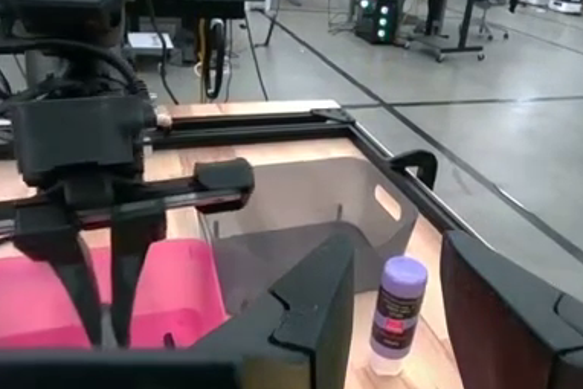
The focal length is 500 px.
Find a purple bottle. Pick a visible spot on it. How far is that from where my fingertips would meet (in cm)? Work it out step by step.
Where the fingertips would meet: pixel (400, 249), depth ≈ 10.9 cm
Purple bottle: pixel (405, 272), depth ≈ 36.1 cm
Forward = object depth − fingertip depth = 36.1 − 10.9 = 25.2 cm
Right of the fingertips ≈ 2.8 cm
Down from the fingertips ≈ 5.9 cm
Distance = √(forward² + right² + down²) = √(25.2² + 2.8² + 5.9²) = 26.0 cm
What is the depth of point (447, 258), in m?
0.10
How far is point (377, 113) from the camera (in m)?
3.44
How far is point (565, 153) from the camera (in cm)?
321.7
